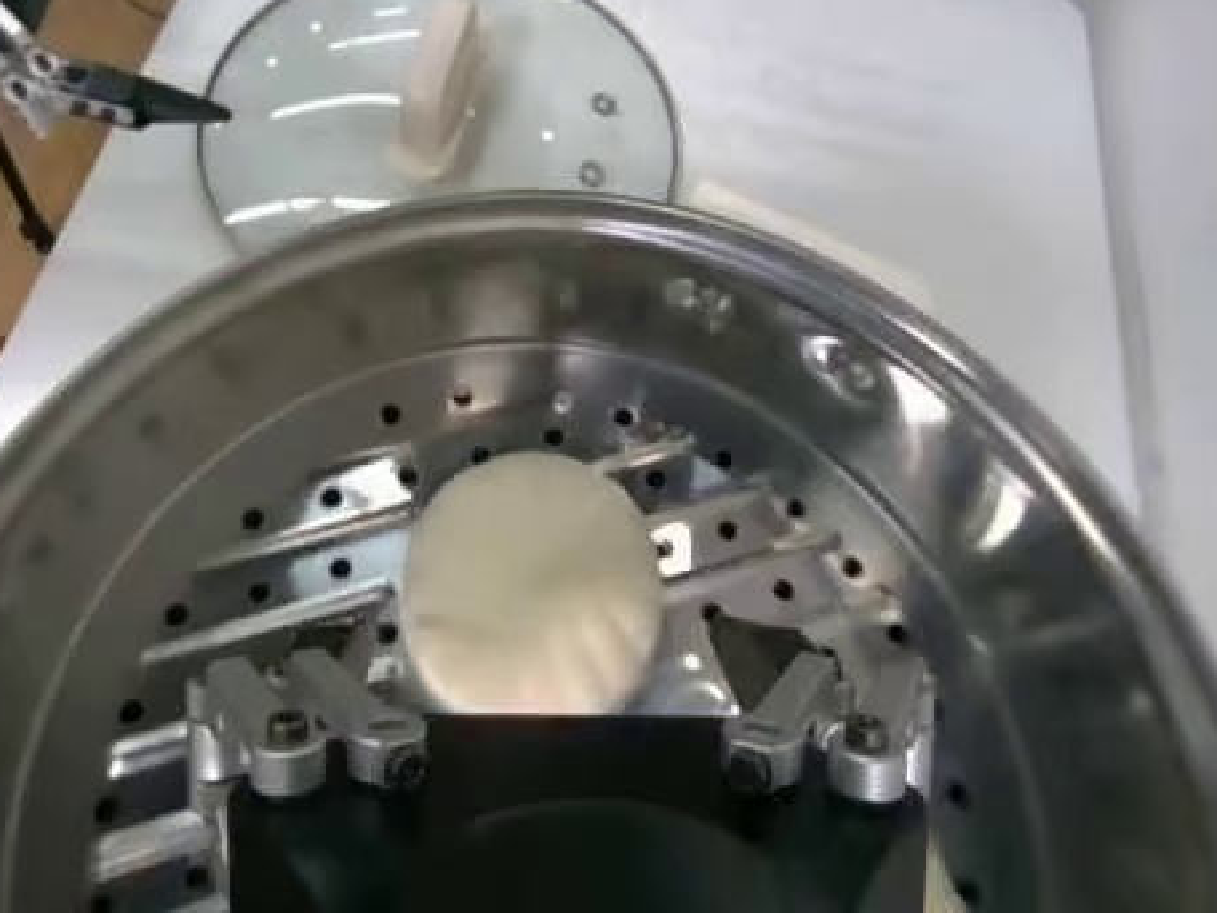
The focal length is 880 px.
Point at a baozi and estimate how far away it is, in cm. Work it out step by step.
Location: (532, 580)
Endpoints: (401, 583), (663, 583)
Apparent span = 663 - 401 = 262 px
Real span ≈ 7.3 cm
Depth = focal length × real span / apparent span = 880 × 7.3 / 262 = 24.5 cm
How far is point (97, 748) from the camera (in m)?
0.241
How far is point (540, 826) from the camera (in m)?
0.131
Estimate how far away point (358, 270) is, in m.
0.235
